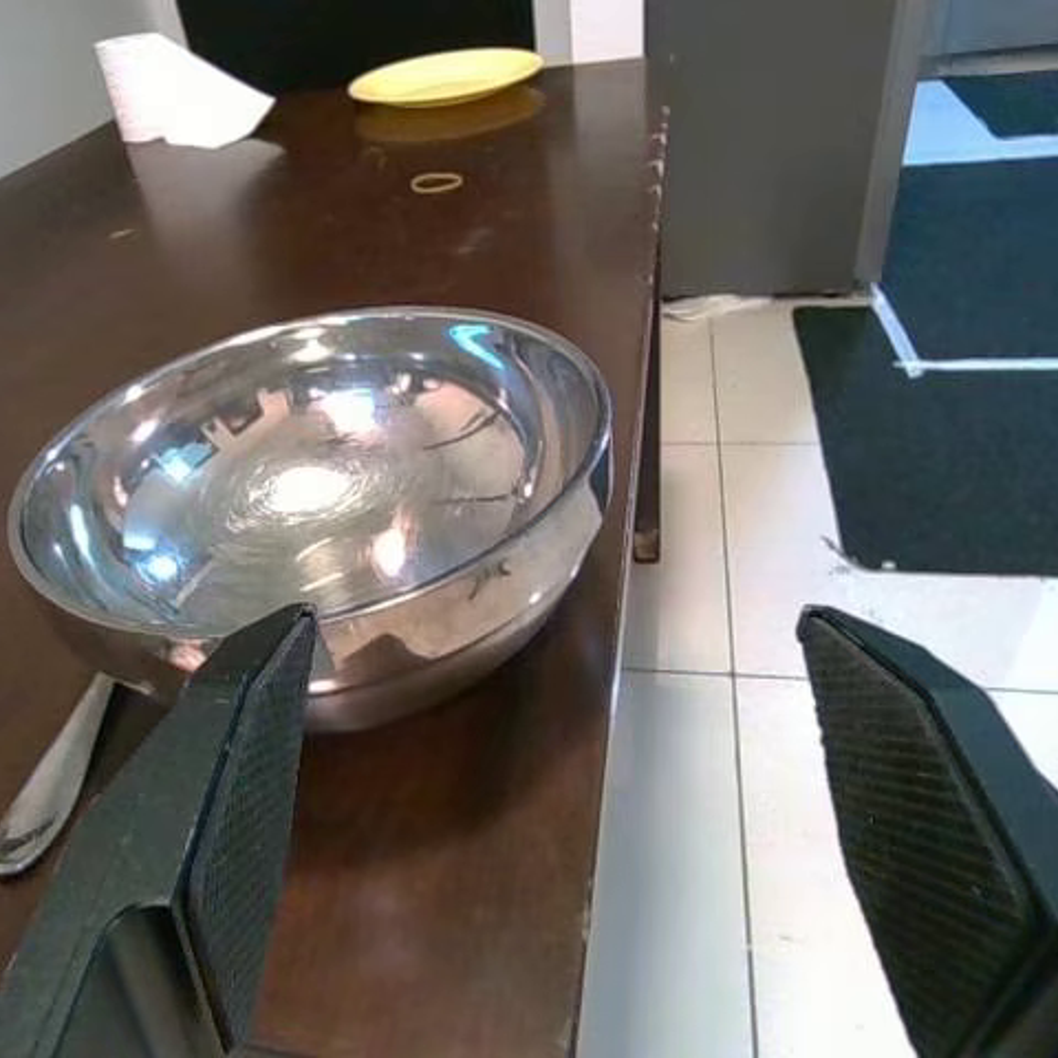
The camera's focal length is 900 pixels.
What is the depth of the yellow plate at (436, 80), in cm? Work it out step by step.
Actual span: about 20.3 cm
Edge pixels: (349, 95), (543, 63)
Apparent span = sqrt((543 - 349)^2 + (95 - 63)^2) = 197 px
Distance = focal length * actual span / apparent span = 900 * 20.3 / 197 = 92.7 cm
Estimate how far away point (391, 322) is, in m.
0.308
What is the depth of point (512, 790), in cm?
22.5
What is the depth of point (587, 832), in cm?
21.3
